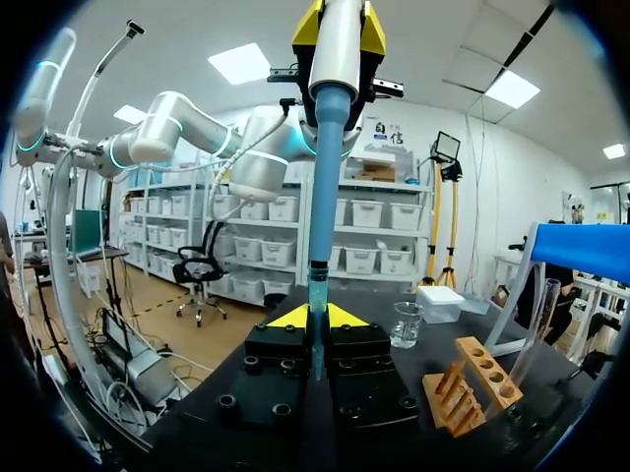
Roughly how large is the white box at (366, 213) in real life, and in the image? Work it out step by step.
True size ≈ 24.7 cm
Edges: (353, 213), (381, 213)
Size in the image = 381 - 353 = 28 px
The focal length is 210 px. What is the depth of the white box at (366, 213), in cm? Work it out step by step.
Depth = focal length × true size / size in the image = 210 × 24.7 / 28 = 185.2 cm
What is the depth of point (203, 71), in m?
1.628
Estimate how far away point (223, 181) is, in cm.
207.1
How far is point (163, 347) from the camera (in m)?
1.031
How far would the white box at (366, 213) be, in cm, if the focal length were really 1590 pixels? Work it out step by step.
Depth = focal length × true size / size in the image = 1590 × 24.7 / 28 = 1402.6 cm
